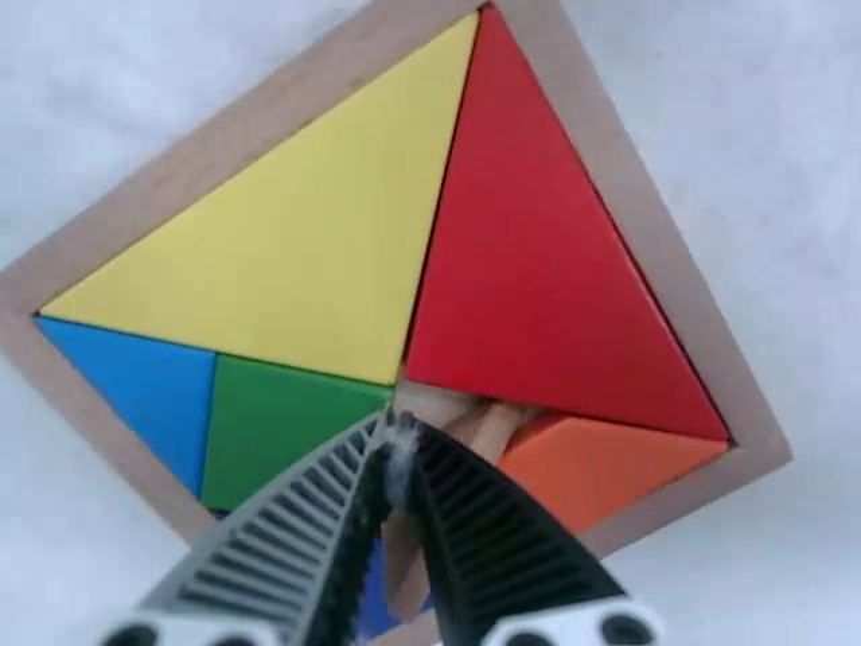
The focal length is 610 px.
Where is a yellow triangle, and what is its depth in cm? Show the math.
Location: (291, 244)
Opposite edges: (256, 162), (397, 368)
Apparent span = √((397 − 256)² + (368 − 162)²) = 250 px
Actual span ≈ 4.7 cm
Depth = focal length × actual span ÷ apparent span = 610 × 4.7 ÷ 250 = 11.5 cm
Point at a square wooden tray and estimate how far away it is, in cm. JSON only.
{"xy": [608, 143], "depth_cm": 11.1}
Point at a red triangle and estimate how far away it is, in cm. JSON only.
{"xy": [530, 268], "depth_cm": 11.6}
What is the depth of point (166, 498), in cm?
13.1
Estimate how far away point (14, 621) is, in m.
0.150
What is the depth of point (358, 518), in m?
0.100
